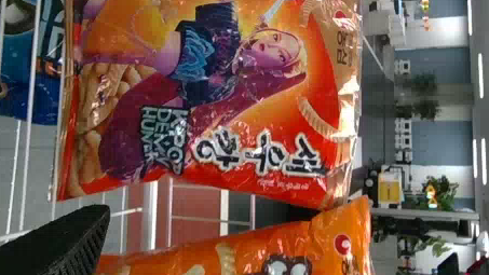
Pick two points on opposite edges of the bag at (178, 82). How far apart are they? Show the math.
Real size ≈ 20.7 cm
Edges: (67, 78), (359, 91)
Size in the image = √((359 - 67)² + (91 - 78)²) = 292 px
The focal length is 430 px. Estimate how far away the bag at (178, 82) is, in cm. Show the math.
Distance = focal length × real size / size in the image = 430 × 20.7 / 292 = 30.5 cm
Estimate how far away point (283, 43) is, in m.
0.30
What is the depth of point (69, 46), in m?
0.29
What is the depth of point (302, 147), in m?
0.30
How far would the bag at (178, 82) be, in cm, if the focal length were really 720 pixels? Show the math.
Distance = focal length × real size / size in the image = 720 × 20.7 / 292 = 51.0 cm
